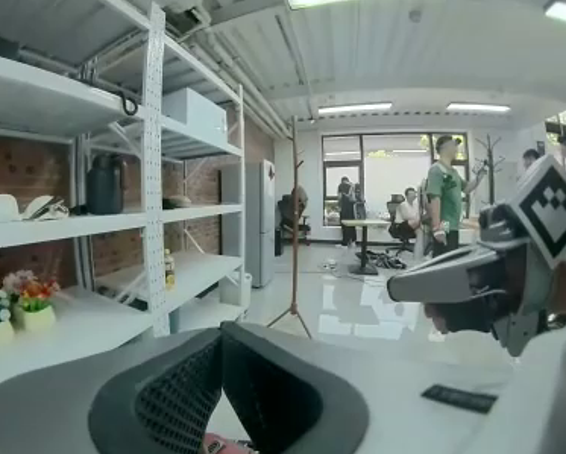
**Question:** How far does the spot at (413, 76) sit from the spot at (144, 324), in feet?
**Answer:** 14.2 ft

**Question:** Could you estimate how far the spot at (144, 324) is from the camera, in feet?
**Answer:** 2.5 ft

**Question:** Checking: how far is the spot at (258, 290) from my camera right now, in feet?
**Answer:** 8.7 ft

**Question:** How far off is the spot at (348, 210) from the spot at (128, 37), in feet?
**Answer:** 12.3 ft

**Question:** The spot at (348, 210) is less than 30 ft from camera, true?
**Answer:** yes

